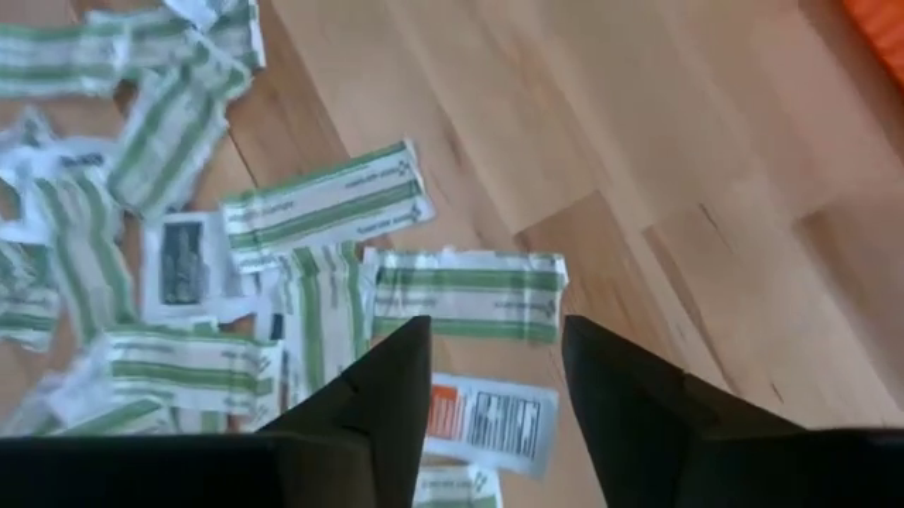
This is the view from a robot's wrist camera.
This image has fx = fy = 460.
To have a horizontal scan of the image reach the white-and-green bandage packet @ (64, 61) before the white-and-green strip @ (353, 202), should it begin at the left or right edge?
left
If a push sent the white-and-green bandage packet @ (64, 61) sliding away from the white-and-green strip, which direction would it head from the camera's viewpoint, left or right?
left
